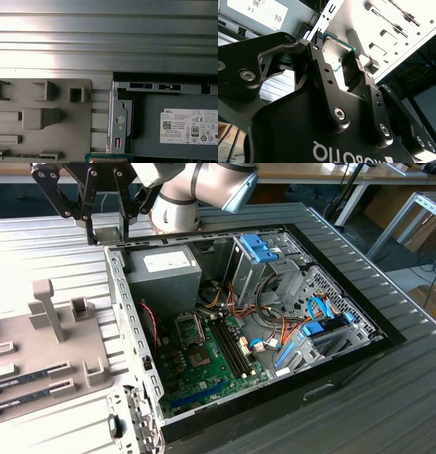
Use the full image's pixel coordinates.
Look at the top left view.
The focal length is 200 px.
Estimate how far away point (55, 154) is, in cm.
38.1
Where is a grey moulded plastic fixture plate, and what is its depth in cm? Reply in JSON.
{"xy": [37, 128], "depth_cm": 26.7}
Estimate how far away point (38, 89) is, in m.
0.409
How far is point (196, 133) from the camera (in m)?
0.242
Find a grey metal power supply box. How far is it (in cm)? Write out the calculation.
Pixel: (185, 128)
Edge pixels: (184, 158), (187, 94)
Span in pixels = √((187 − 184)² + (158 − 94)²) = 64 px
Real span ≈ 7.8 cm
Depth = focal length × real span / span in pixels = 200 × 7.8 / 64 = 24.4 cm
